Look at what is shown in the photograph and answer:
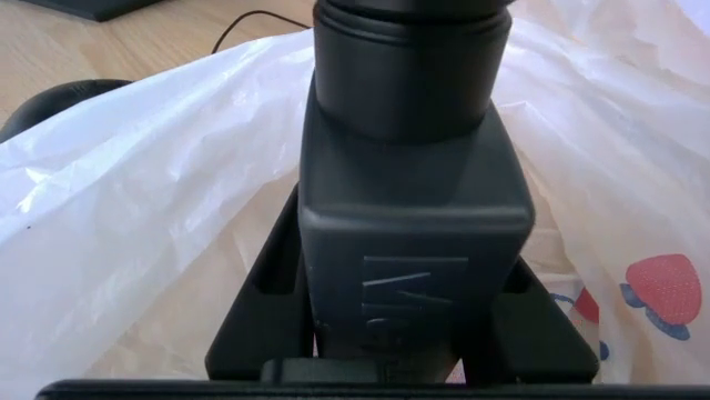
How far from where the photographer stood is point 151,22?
27.8 cm

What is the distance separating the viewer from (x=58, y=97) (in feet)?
0.507

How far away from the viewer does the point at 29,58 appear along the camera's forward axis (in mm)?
226

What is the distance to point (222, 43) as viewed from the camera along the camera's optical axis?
25.9 centimetres

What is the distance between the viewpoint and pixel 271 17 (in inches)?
11.69

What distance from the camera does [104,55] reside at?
23.6 cm

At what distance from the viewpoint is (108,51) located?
0.784ft

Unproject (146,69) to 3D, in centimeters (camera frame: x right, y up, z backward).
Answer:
(-13.1, 8.3, -22.6)

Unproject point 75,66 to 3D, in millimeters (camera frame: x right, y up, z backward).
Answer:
(-175, 85, -223)

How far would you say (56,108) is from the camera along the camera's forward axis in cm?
15.3
